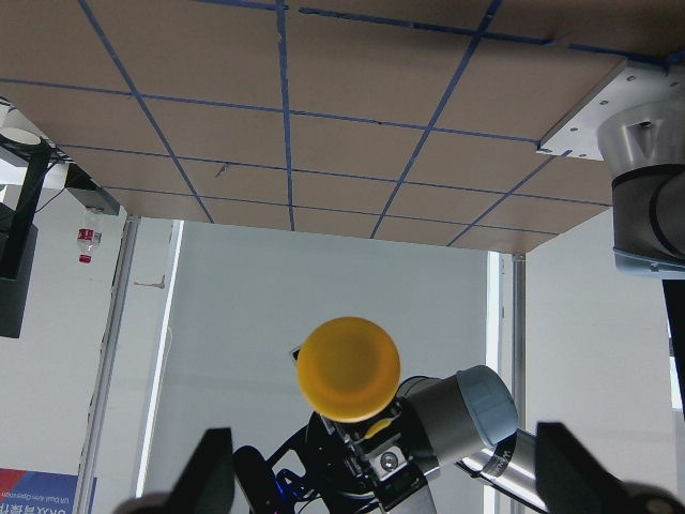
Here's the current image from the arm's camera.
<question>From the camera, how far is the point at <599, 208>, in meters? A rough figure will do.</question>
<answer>1.12 meters.</answer>
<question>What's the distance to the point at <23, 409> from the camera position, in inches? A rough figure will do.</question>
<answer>It's roughly 95 inches from the lens.</answer>
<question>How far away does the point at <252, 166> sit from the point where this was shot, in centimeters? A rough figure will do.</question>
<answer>The depth is 105 centimeters.</answer>
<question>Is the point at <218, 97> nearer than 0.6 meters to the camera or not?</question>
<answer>Nope.</answer>
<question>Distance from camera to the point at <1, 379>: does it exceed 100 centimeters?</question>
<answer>Yep.</answer>
